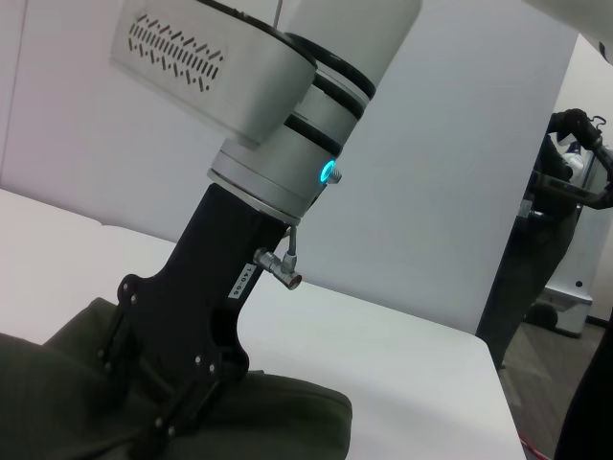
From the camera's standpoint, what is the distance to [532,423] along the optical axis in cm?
228.4

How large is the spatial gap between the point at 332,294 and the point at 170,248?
0.242 metres

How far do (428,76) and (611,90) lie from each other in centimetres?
288.9

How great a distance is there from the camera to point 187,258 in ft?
1.043

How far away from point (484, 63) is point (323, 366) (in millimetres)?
441

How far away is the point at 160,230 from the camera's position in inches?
34.43

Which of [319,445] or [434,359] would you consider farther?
[434,359]

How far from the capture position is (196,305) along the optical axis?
313 millimetres

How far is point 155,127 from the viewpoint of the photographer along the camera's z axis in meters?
0.848

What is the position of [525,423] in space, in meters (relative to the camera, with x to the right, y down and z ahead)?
(0.867, 0.729, 2.269)

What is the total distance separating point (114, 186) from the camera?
878mm

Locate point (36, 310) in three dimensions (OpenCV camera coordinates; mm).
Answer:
(-243, 70, 544)

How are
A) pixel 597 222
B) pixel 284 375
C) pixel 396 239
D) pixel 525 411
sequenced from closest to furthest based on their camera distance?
pixel 284 375 → pixel 396 239 → pixel 525 411 → pixel 597 222

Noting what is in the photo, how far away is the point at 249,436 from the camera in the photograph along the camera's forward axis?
1.207 ft

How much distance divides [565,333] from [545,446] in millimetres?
1695

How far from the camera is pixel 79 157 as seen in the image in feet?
2.890

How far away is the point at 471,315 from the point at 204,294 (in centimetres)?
58.5

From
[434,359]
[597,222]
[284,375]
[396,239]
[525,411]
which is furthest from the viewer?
[597,222]

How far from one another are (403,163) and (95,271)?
1.365ft

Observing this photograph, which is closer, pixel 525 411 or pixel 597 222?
pixel 525 411

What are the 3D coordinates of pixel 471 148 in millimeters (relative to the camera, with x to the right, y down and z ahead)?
(225, -113, 771)

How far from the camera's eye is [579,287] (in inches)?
145.73

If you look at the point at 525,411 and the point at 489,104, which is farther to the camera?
the point at 525,411
